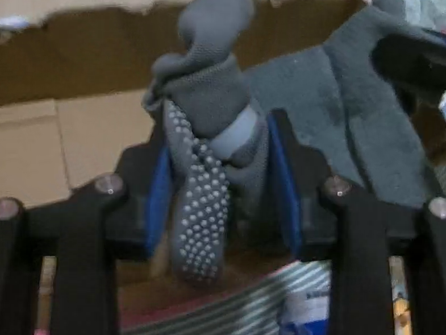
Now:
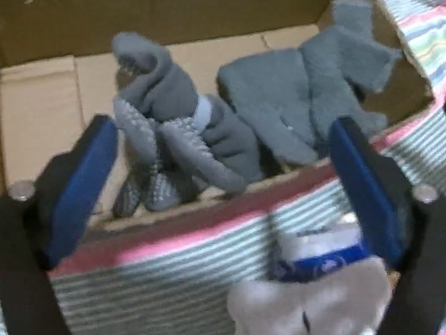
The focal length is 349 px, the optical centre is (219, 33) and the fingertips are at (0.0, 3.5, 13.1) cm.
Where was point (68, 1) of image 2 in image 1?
[46, 42]
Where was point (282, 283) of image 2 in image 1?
out of view
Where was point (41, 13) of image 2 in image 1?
[17, 53]
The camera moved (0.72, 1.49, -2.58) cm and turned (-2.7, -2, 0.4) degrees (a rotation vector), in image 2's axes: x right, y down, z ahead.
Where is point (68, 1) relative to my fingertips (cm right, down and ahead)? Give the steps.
Match in image 1: (46, 42)
Lens distortion: too large to triangulate
Depth by eye ≈ 18.3 cm
Right of the camera ≈ -8.5 cm
Down from the camera ≈ -1.8 cm
From the fingertips = (right, down, depth) − fingertips = (-8.5, -1.8, 18.3) − (0.0, 3.5, 13.1) = (-8.5, -5.3, 5.2) cm
Between the fingers? no
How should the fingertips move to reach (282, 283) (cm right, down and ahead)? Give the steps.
Match in image 1: out of view, so can't triangulate
Depth by eye ≈ 13.8 cm
Right of the camera ≈ 3.1 cm
Down from the camera ≈ 12.4 cm
From the fingertips = (right, down, depth) − fingertips = (3.1, 12.4, 13.8) − (0.0, 3.5, 13.1) = (3.1, 8.9, 0.7) cm
Between the fingers? no
